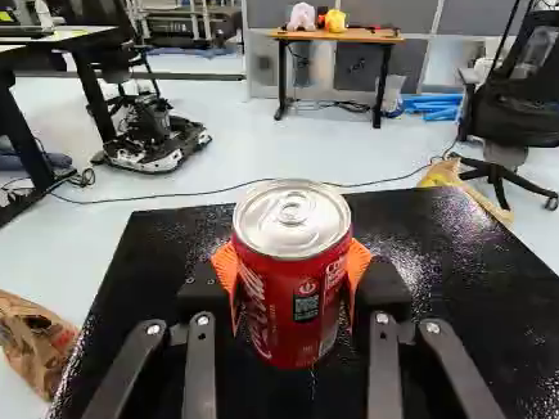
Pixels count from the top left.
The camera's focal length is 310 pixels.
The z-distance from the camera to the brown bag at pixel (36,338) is 0.80 metres.
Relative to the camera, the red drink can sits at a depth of 0.14 metres.
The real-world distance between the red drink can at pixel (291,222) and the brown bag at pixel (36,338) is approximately 1.01 metres.
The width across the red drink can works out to 0.05 metres.
